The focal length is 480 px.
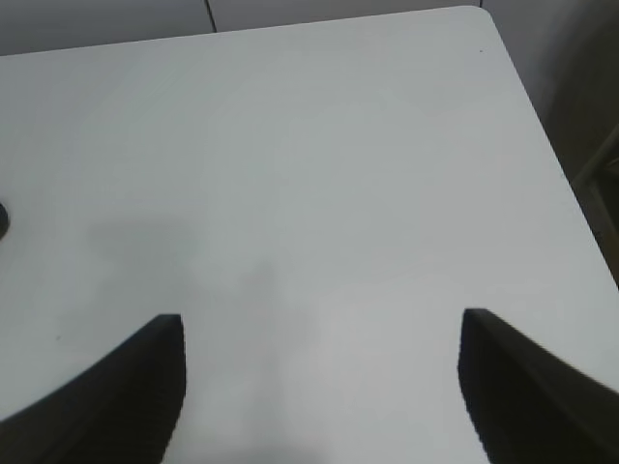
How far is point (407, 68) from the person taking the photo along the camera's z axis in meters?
0.525

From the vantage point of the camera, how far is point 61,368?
0.356 m

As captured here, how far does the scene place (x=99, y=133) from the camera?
19.37 inches

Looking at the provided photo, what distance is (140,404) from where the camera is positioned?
0.307 ft

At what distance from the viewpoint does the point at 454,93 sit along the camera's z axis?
0.499m

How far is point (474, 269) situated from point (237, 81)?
31.6 cm

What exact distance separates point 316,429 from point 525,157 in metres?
0.301

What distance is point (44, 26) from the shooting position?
0.611 metres

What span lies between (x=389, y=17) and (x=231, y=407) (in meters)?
0.464

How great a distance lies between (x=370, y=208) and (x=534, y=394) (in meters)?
0.341

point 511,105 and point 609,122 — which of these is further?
point 609,122

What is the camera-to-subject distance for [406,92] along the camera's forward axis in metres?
0.504

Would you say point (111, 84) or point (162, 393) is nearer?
point (162, 393)

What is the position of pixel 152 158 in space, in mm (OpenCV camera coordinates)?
(-152, -55, 469)

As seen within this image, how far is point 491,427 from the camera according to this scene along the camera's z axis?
0.335ft

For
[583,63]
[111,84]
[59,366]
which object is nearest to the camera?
[59,366]

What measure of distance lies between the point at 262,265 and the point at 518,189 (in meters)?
0.232

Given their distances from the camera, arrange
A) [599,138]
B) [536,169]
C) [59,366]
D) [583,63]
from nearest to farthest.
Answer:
[59,366] → [536,169] → [583,63] → [599,138]

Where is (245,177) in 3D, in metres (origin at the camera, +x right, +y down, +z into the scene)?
(-0.060, -0.035, 0.450)

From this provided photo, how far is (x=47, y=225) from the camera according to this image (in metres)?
0.429

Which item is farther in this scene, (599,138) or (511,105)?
(599,138)

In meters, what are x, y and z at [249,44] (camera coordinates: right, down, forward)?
(-0.070, -0.198, 0.563)

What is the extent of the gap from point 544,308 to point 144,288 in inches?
12.11
